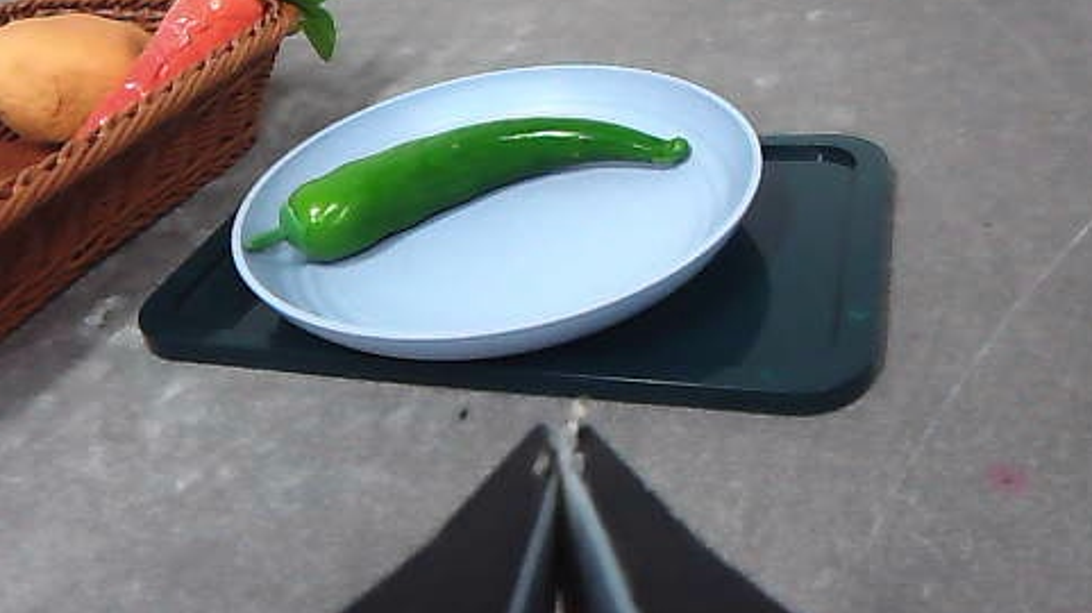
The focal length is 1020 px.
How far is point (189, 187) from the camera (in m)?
0.47
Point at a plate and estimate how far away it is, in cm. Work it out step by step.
Location: (534, 266)
Edge pixels: (237, 266), (760, 161)
Size in pixels = sqrt((760 - 237)^2 + (266 - 161)^2) = 533 px
Physical size ≈ 18.8 cm
Depth = focal length * physical size / size in pixels = 1020 * 18.8 / 533 = 36.0 cm
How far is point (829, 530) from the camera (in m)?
0.27
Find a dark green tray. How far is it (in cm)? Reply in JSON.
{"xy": [777, 330], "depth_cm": 32.9}
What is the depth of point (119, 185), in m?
0.41
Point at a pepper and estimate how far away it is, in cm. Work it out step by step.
Location: (373, 198)
Edge pixels: (269, 229), (630, 127)
Size in pixels = sqrt((630 - 269)^2 + (229 - 127)^2) = 375 px
Physical size ≈ 14.8 cm
Depth = focal length * physical size / size in pixels = 1020 * 14.8 / 375 = 40.3 cm
